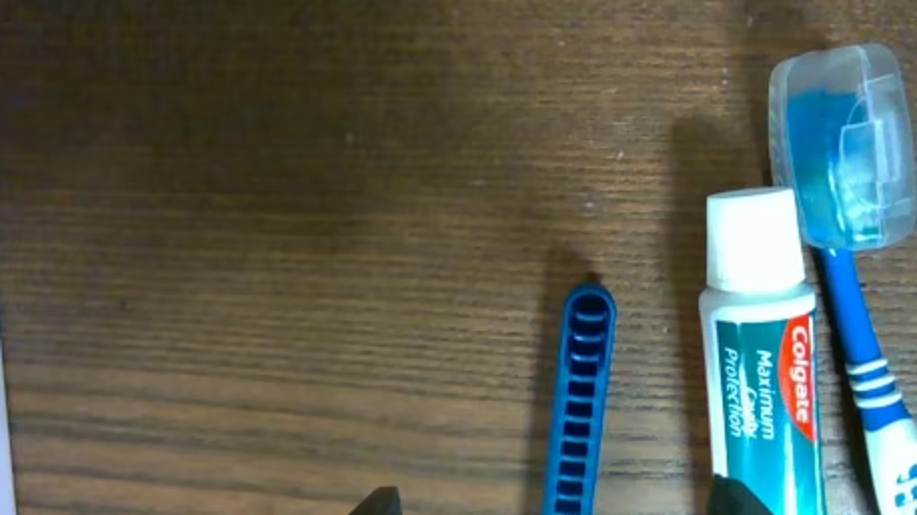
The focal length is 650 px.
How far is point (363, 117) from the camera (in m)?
0.139
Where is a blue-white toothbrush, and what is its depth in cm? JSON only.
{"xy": [841, 143], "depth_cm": 11.4}
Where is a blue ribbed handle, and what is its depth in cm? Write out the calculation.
Pixel: (587, 335)
Opposite edges: (547, 463), (597, 469)
Span in the image = sqrt((597 - 547)^2 + (469 - 463)^2) = 50 px
Actual span ≈ 1.1 cm
Distance from the camera = focal length * actual span / span in the image = 650 * 1.1 / 50 = 14.3 cm
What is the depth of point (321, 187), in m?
0.141
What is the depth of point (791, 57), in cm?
13.2
